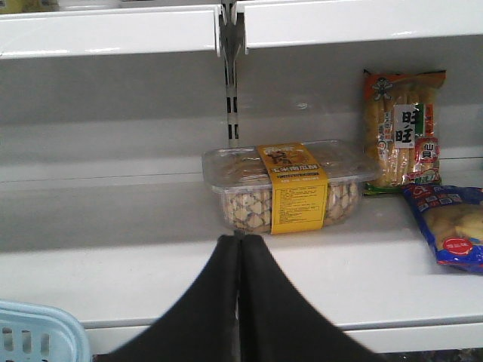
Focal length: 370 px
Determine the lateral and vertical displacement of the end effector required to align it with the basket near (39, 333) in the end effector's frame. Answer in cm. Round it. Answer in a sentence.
Move the gripper 18 centimeters to the left and 19 centimeters down.
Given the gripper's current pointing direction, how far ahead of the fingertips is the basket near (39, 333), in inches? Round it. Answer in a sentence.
In the pointing direction, the distance still to close between the jaws and the basket near (39, 333) is 6 inches.
